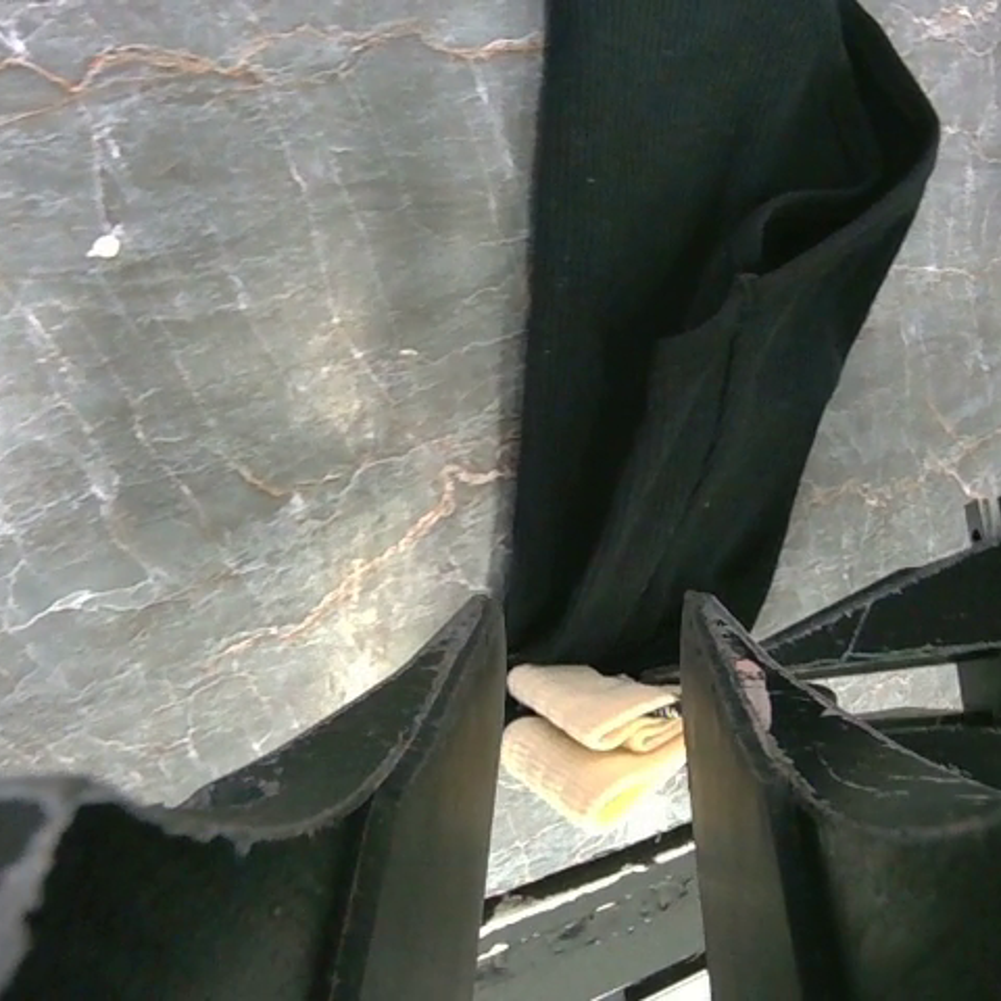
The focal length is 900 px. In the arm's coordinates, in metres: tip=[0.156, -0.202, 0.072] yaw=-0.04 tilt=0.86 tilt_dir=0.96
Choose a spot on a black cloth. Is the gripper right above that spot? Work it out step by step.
Black cloth: at (739, 124)
Where the gripper would land: (439, 541)
Error right in the picture ≈ 0.073 m
Error up in the picture ≈ 0.094 m
Picture right, in the arm's axes = (cos(yaw), sin(yaw)) = (cos(-0.04), sin(-0.04)) = (0.999, -0.040)
Picture up, in the arm's axes = (-sin(yaw), cos(yaw)) = (0.040, 0.999)
Move = error right · picture right + error up · picture up = 0.073 · (0.999, -0.040) + 0.094 · (0.040, 0.999) = (0.077, 0.091) m
Target = tip + move = (0.156, -0.202) + (0.077, 0.091) = (0.233, -0.111) m
Distance to move = √(0.077² + 0.091²) = 0.119 m
Lined up (within 0.02 m)? 0.119 ≥ 0.02, so no
